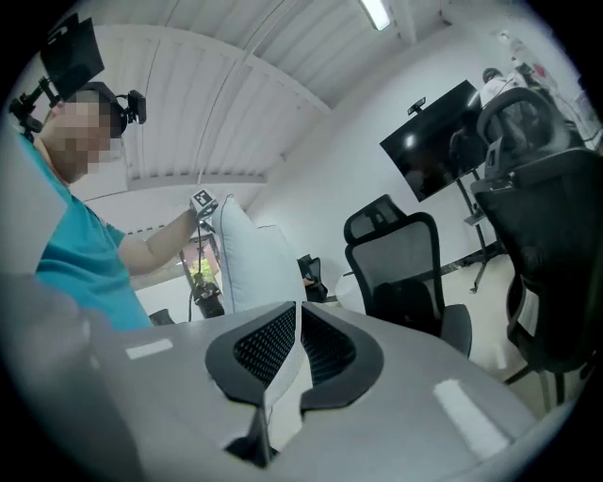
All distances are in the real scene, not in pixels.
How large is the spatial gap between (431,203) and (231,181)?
295.0 cm

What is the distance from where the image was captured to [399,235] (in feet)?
1.876

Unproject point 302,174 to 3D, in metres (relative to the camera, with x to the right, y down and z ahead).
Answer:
(0.014, -1.053, 2.266)

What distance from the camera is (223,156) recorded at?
1.854 metres

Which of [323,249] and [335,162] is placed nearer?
[335,162]

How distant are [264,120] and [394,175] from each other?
1.850 m

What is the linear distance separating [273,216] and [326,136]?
70.79 inches

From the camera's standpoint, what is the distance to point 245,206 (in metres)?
3.559

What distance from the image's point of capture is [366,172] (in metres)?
1.643

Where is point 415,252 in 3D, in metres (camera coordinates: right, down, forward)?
(0.501, 0.068, 0.533)

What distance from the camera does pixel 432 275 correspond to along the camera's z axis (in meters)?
0.478

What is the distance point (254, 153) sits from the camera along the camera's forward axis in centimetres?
213.4

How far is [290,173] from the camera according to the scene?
7.931 ft

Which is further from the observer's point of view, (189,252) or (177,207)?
(189,252)

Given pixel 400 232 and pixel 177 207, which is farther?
pixel 177 207

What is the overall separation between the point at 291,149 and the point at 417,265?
2.545m

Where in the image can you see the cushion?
(248, 260)

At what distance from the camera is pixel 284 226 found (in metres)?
2.806
